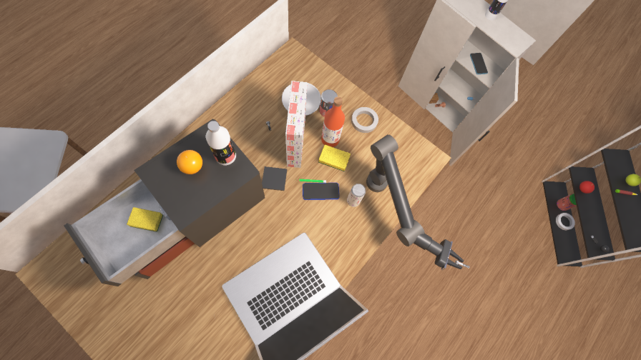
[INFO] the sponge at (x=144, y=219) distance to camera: 1.25m
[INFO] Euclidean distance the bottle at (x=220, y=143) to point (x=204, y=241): 0.46m
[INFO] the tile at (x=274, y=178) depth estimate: 1.51m
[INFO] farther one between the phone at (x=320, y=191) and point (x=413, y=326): point (x=413, y=326)
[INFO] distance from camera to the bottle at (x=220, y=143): 1.10m
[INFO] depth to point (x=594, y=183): 2.26m
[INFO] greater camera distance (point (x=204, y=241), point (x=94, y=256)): point (x=204, y=241)
